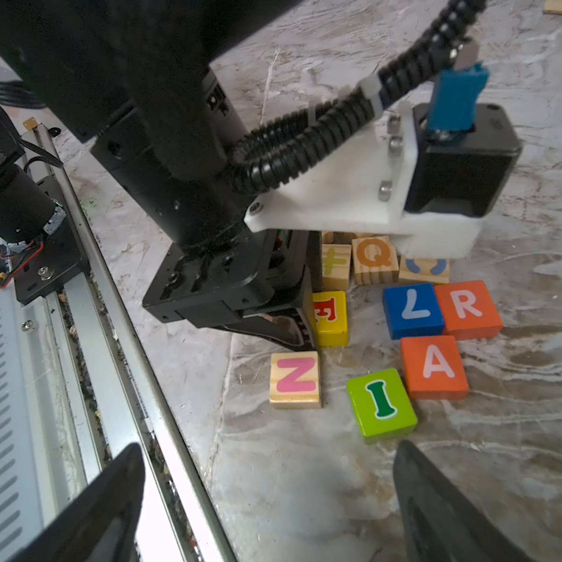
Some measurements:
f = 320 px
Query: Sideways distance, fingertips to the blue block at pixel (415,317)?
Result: Right 9 cm.
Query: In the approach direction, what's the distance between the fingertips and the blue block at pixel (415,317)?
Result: Roughly 10 cm.
